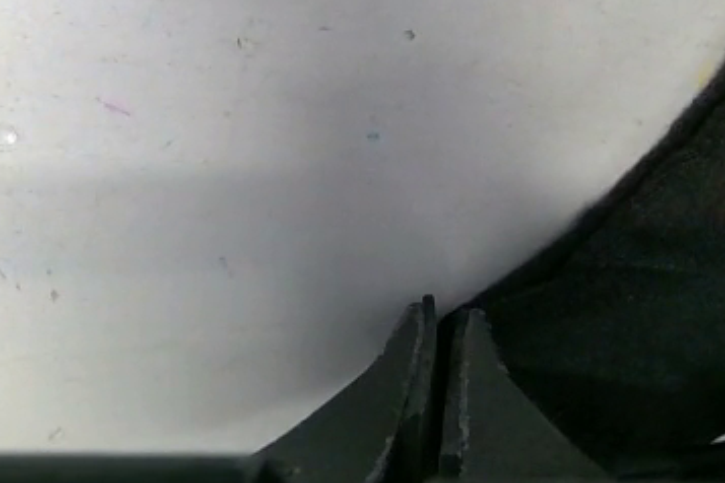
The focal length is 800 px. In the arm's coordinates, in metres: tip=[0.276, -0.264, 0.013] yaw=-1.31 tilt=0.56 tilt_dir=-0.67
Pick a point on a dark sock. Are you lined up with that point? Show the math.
Dark sock: at (711, 305)
Going straight down, the gripper lands at: (442, 309)
Gap right in the image ~ 0.060 m
Gap up in the image ~ -0.012 m
Image right, in the arm's axes = (cos(yaw), sin(yaw)) = (cos(-1.31), sin(-1.31)) = (0.258, -0.966)
Image up, in the arm's axes = (-sin(yaw), cos(yaw)) = (0.966, 0.258)
Move = gap right * image right + gap up * image up = 0.060 * (0.258, -0.966) + (-0.012) * (0.966, 0.258) = (0.004, -0.061) m
New position = tip + move = (0.276, -0.264) + (0.004, -0.061) = (0.280, -0.325) m
Distance to move = sqrt(0.004**2 + (-0.061)**2) = 0.061 m
Lined up (within 0.02 m)? 0.061 >= 0.02, so no
